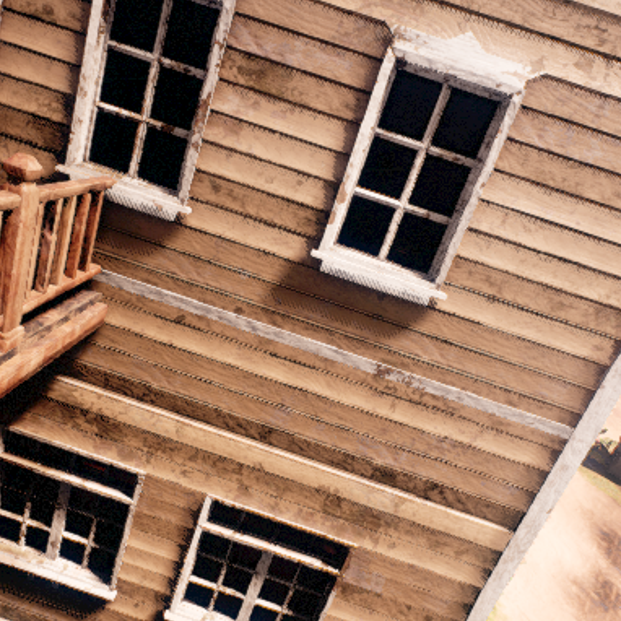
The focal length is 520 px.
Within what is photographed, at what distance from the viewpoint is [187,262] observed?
4.01 metres

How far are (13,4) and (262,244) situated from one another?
2410 millimetres

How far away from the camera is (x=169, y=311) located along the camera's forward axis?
4.14 m

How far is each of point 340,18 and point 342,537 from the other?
415cm

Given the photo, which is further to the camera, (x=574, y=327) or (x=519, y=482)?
(x=519, y=482)

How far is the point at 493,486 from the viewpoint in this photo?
175 inches

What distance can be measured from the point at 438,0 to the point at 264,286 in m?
2.26

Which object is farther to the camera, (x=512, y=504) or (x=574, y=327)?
(x=512, y=504)

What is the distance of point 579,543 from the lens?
39.6ft

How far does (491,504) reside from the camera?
451 centimetres

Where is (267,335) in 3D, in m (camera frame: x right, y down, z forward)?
(-0.36, 0.20, 4.14)

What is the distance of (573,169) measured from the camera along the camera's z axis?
12.0 feet

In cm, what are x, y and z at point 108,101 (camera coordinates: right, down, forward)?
(-202, -208, 503)

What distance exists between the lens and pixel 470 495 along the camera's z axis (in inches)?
177

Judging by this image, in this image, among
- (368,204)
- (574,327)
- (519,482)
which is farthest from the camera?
(368,204)

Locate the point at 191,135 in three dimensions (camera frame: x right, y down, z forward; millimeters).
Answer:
(-884, -1282, 3746)

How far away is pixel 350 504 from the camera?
15.1ft

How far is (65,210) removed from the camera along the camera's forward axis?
329 centimetres

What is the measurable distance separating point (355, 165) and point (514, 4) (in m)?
1.38

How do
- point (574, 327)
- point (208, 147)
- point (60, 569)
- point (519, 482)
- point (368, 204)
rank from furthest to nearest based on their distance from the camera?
point (368, 204) → point (60, 569) → point (519, 482) → point (574, 327) → point (208, 147)

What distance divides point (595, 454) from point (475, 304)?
15.7 meters

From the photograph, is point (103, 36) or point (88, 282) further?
point (88, 282)

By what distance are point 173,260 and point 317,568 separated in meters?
3.06
